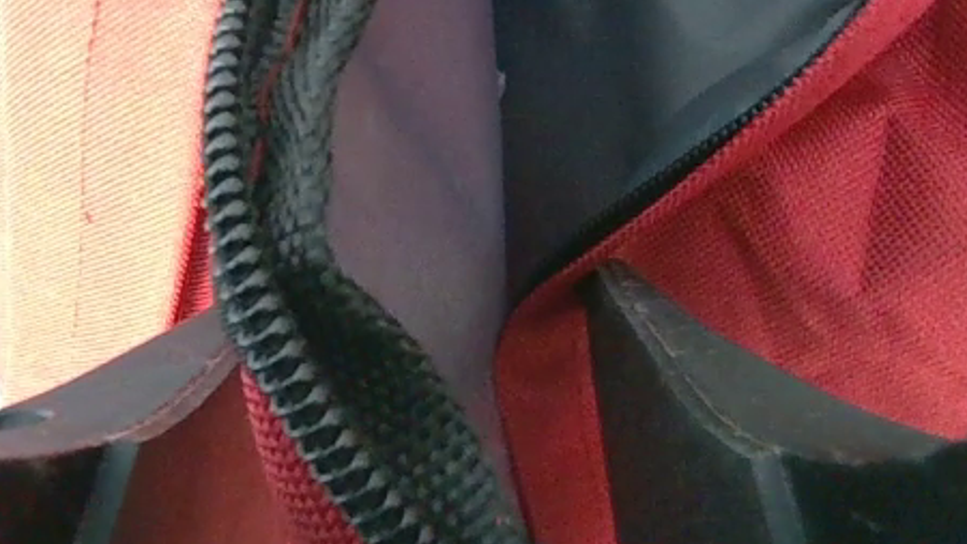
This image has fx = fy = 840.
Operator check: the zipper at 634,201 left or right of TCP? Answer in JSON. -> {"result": "right"}
